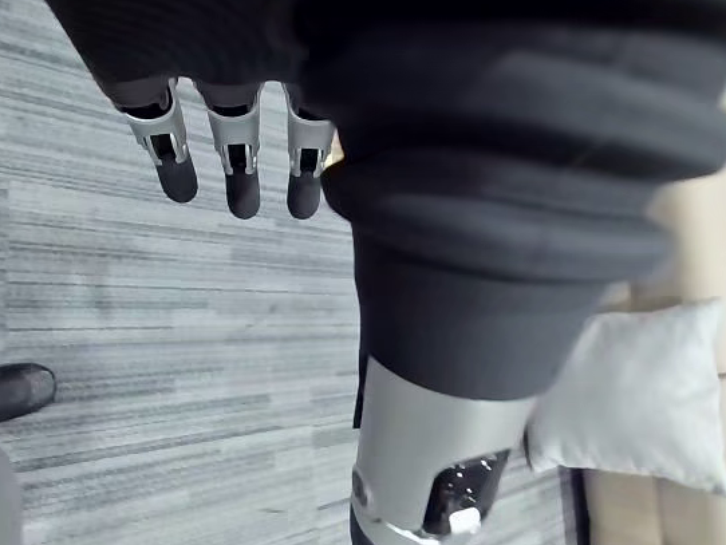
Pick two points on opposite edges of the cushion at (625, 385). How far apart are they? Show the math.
Actual size ≈ 36.6 cm
Endpoints: (619, 313), (633, 473)
Apparent size = √((633 − 619)² + (473 − 313)²) = 161 px
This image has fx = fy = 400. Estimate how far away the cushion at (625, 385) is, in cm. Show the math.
Distance from the camera = focal length × actual size / apparent size = 400 × 36.6 / 161 = 90.9 cm
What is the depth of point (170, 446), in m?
0.602
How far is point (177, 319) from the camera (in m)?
0.622
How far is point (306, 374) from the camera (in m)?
0.733
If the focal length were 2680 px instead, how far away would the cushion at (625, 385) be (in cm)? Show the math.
Distance from the camera = focal length × actual size / apparent size = 2680 × 36.6 / 161 = 609.2 cm
